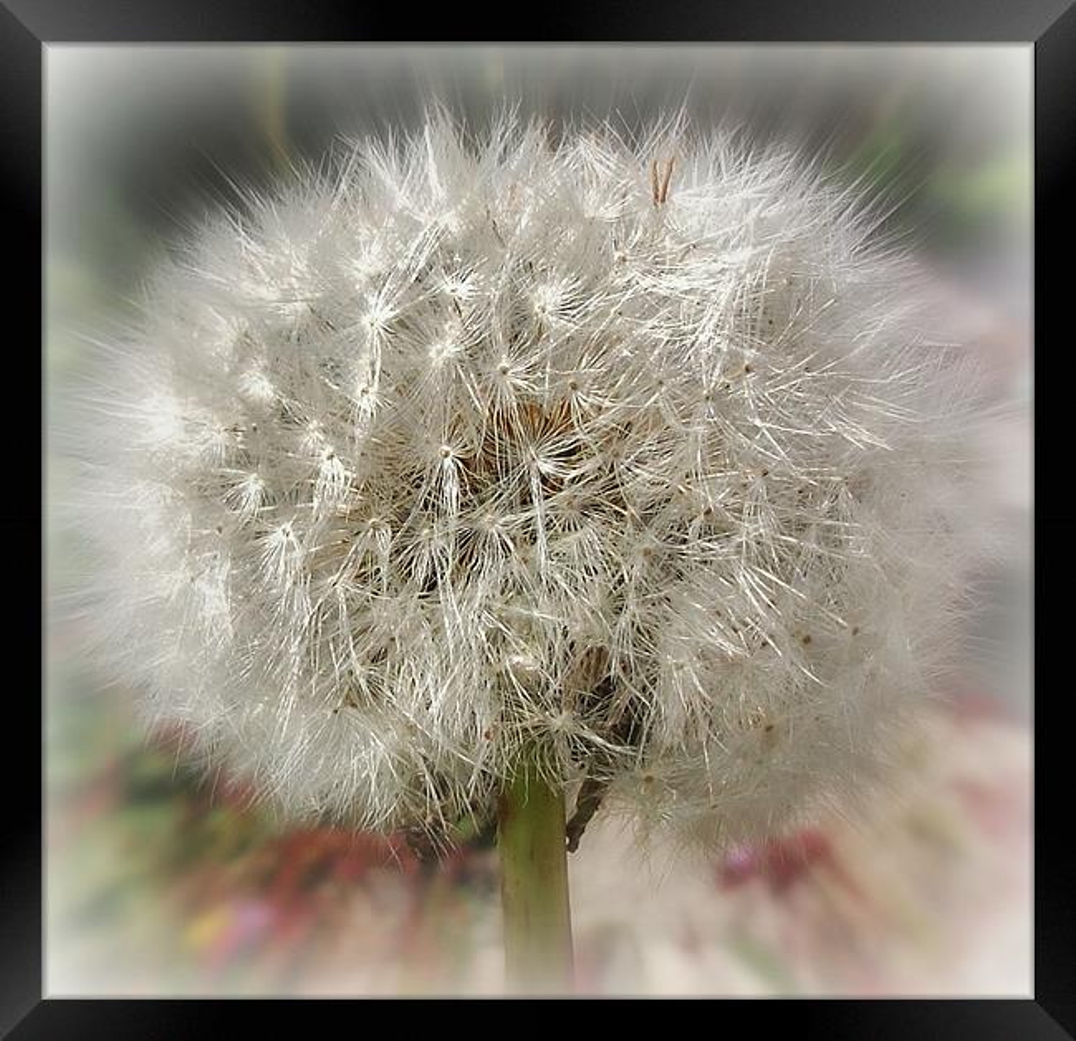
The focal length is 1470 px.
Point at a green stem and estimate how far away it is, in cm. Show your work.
Pixel: (535, 884)
Opposite edges: (528, 750), (540, 992)
Size in pixels = √((540 − 528)² + (992 − 750)²) = 242 px
Physical size ≈ 1.3 cm
Depth = focal length × physical size / size in pixels = 1470 × 1.3 / 242 = 7.9 cm
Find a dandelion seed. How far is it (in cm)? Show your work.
Pixel: (537, 484)
Opposite edges: (86, 490), (967, 477)
Size in pixels = √((967 − 86)² + (490 − 477)²) = 881 px
Physical size ≈ 4.4 cm
Depth = focal length × physical size / size in pixels = 1470 × 4.4 / 881 = 7.3 cm
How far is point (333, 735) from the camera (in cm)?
7.6
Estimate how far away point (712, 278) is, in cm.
7.3
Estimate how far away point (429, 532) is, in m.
0.072
